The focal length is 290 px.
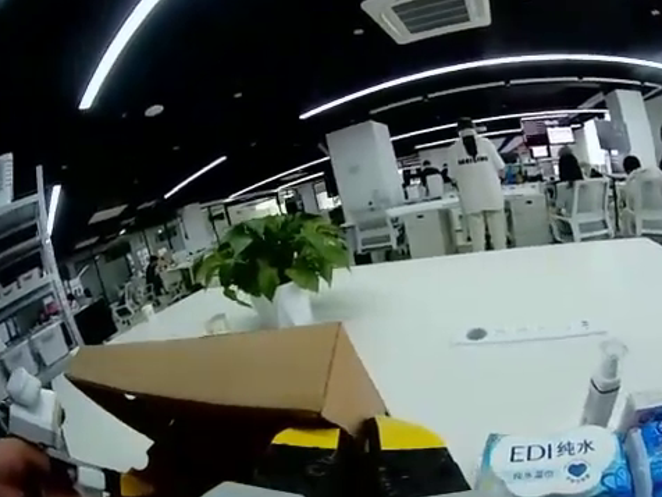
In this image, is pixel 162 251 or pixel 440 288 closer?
pixel 440 288

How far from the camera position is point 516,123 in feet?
15.764

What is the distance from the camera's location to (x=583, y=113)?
158.62 inches

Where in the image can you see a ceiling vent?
[433, 4]

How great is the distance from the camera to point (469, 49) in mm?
2774

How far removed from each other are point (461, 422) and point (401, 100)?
547.6 centimetres

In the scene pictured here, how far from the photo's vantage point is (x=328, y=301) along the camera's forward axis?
2.914 ft

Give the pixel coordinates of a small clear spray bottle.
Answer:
[604, 380]

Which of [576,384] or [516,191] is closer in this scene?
[576,384]

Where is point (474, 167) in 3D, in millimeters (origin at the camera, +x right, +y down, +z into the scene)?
(1286, -769, 2390)

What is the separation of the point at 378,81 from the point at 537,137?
2221 mm

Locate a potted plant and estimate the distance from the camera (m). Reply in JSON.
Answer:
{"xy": [270, 258], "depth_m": 0.664}

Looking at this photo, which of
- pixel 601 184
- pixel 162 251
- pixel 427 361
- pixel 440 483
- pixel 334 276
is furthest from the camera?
pixel 162 251

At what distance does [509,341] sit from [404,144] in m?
5.966

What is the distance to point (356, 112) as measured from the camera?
501.6cm

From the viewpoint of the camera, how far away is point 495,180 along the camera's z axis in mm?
2388

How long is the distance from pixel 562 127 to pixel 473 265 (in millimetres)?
2964

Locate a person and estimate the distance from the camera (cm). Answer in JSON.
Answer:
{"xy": [472, 178], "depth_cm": 243.8}

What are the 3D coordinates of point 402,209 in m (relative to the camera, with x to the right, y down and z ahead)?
(0.826, -0.463, 3.345)

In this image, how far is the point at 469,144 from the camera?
7.847 feet

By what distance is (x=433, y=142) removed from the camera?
18.015ft
